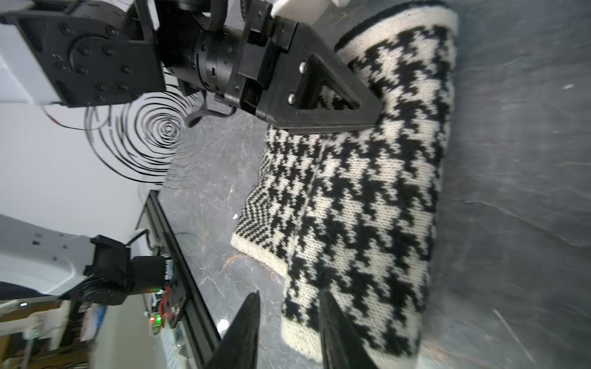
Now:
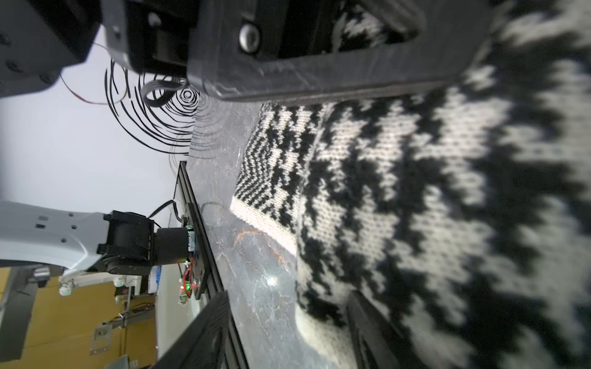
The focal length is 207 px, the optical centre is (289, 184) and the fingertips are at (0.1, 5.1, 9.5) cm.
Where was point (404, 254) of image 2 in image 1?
[360, 266]
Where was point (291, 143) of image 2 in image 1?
[288, 200]
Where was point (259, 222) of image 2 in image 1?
[259, 254]
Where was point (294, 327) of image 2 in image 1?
[280, 327]
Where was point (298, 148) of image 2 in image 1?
[294, 205]
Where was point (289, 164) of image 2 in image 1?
[286, 215]
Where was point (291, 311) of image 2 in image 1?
[280, 314]
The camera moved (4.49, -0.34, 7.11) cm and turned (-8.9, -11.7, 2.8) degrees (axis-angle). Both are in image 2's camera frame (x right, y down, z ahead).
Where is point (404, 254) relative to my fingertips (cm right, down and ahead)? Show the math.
Same point in image 1: (360, 266)
Lens distortion: small, but non-square pixels can throw off triangulation
Estimated depth ≈ 7.8 cm
Right of the camera ≈ 4.3 cm
Down from the camera ≈ 2.5 cm
Offset = (right, down, depth) - fingertips = (4.3, 2.5, 7.8) - (0.1, 5.1, 9.5) = (4.2, -2.6, -1.7) cm
Would the fingertips close on that exact spot? no
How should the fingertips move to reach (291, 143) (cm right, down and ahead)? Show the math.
Same point in image 1: (288, 200)
Lens distortion: small
Without the rotation = (288, 200) rotated by (8.9, 11.7, -2.8) degrees = (331, 167)
Shift in x = 331 - 291 = 40 px
Pixels from centre = 331 - 289 = 42 px
Depth = (focal length * move right - pixels from centre * move ahead) / shift = (207 * 4.49 - 42 * 7.11) / 40 = (929.43 - 298.62) / 40 = 630.81 / 40 = 15.8 cm
Right of the camera ≈ 0.1 cm
Down from the camera ≈ -2.9 cm
Offset = (right, down, depth) - fingertips = (0.1, -2.9, 15.8) - (0.1, 5.1, 9.5) = (0.0, -8.0, 6.3) cm
Would the fingertips close on that exact spot? no
